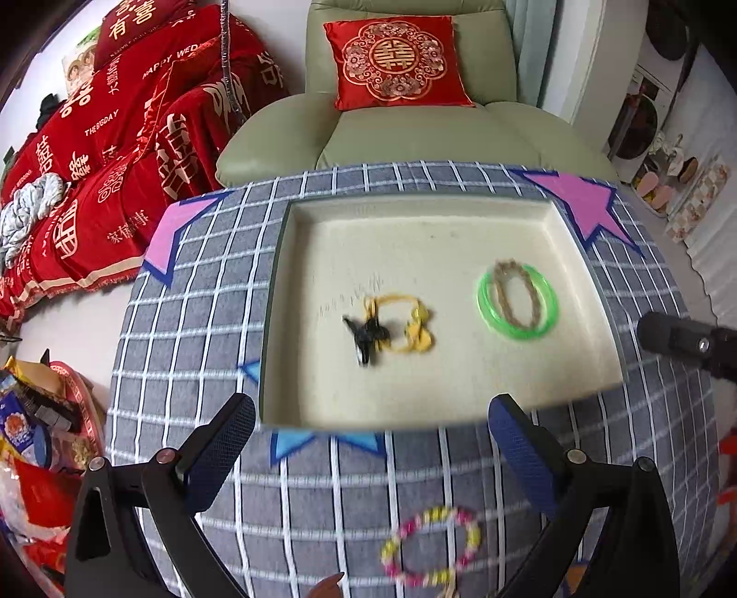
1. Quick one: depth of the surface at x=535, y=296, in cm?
23.1
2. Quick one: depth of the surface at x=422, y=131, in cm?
55.9
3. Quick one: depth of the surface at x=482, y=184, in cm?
31.2
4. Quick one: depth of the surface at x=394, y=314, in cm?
23.0
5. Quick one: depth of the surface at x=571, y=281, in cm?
24.0
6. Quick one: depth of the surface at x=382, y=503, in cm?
16.7
